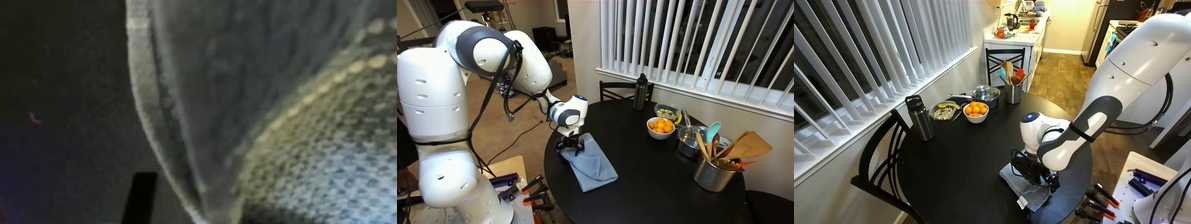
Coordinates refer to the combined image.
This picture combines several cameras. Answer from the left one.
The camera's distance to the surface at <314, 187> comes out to 6.1 in.
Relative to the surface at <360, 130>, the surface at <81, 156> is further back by 2.0 in.
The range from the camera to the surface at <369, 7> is 5.2 in.
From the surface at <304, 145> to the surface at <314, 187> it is 0.6 in.
